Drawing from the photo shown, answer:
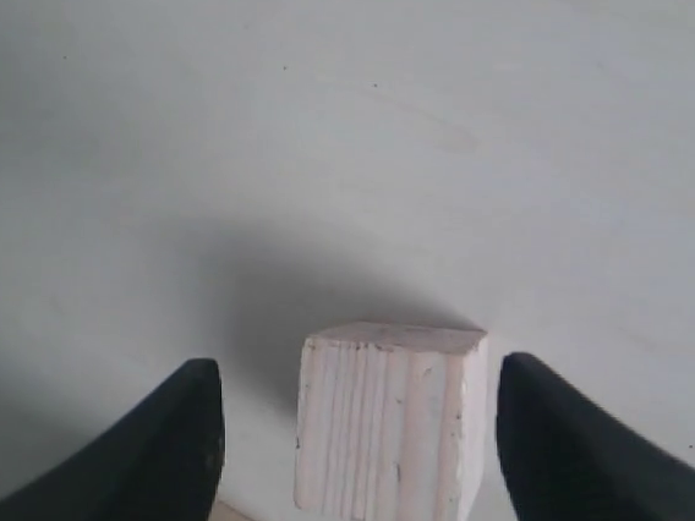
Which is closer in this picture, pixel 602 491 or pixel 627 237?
pixel 602 491

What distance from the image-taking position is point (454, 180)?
0.719ft

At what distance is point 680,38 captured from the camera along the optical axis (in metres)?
0.19

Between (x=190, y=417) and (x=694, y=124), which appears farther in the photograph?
(x=694, y=124)

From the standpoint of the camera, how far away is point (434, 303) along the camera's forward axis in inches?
8.72

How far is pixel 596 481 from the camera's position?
7.8 cm

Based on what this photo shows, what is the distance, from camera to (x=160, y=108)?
0.26 m

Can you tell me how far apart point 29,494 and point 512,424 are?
77 mm

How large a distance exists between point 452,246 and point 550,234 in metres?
0.03

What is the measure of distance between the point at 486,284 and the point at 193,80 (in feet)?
0.49

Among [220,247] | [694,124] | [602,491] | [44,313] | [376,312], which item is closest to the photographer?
[602,491]

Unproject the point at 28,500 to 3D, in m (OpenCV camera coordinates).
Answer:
(-0.037, 0.028, 0.073)

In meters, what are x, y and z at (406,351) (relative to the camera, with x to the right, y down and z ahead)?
(0.017, 0.026, 0.175)

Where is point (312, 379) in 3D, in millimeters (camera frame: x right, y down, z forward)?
(-11, 36, 185)

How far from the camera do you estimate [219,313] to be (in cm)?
25.2

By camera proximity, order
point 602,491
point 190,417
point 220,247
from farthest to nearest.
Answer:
point 220,247 > point 190,417 > point 602,491

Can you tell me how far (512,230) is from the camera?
0.696 ft

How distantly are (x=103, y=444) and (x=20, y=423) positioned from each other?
0.24 metres

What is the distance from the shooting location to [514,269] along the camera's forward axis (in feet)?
0.69

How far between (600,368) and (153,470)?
0.530ft

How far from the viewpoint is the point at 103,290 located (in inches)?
10.67

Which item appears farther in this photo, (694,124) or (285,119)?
(285,119)

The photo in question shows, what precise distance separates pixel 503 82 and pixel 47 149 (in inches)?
8.16
